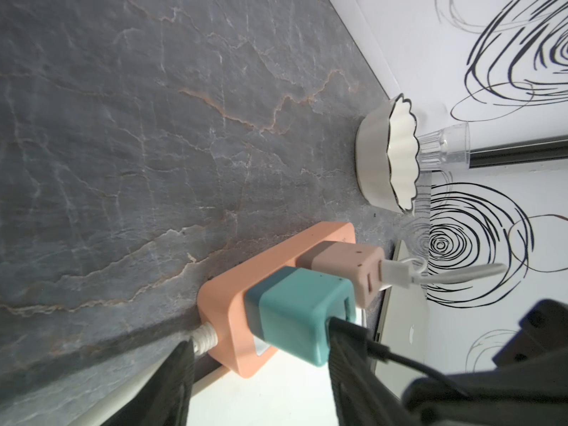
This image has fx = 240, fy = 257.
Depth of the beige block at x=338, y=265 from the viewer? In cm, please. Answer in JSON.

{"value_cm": 14.8}

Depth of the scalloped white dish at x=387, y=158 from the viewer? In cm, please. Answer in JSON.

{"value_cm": 27.5}

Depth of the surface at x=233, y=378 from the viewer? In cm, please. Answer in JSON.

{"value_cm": 14.5}

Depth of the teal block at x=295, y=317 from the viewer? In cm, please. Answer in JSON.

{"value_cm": 10.6}

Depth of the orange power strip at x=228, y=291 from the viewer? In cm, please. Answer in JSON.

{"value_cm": 12.8}

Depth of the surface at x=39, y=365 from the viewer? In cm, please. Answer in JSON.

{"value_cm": 8.5}

